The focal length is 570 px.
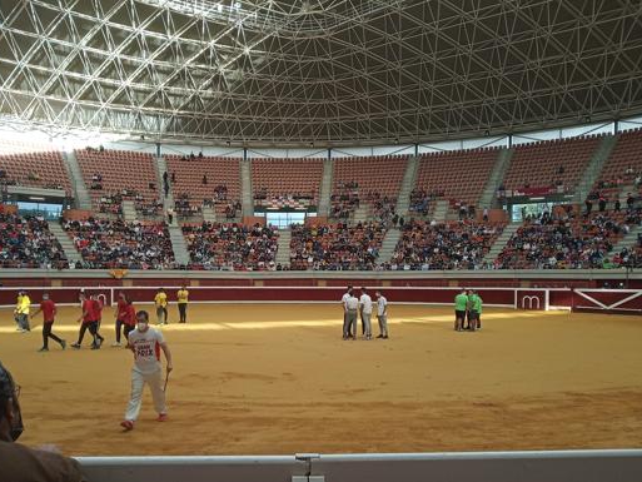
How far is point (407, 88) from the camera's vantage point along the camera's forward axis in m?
44.1

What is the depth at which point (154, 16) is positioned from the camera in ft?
116

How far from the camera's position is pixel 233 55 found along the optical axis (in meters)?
40.5

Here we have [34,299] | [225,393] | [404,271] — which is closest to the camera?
[225,393]

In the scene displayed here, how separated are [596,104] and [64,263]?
3922 centimetres

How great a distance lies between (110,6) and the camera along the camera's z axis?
3504cm

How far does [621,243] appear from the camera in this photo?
1363 inches

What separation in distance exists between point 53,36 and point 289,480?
40665 mm

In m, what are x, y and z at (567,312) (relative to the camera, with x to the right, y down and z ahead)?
(12.78, 3.71, 30.15)

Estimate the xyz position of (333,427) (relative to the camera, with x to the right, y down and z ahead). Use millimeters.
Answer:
(166, 2525, 7698)

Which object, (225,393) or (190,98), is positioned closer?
(225,393)

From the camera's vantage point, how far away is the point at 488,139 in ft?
163

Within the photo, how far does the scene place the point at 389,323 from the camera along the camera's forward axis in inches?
941

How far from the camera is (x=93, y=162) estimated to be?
46727 millimetres

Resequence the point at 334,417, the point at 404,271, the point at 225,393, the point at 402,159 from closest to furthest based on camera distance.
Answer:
the point at 334,417, the point at 225,393, the point at 404,271, the point at 402,159

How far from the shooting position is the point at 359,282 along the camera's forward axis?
40.3 m

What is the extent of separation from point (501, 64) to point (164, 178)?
2744cm

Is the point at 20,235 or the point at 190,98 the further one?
the point at 190,98

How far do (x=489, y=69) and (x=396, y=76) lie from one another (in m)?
7.18

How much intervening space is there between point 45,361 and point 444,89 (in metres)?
38.1

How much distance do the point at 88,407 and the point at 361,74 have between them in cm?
3802

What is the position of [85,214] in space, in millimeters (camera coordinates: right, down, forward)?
(-18055, -2017, 42681)
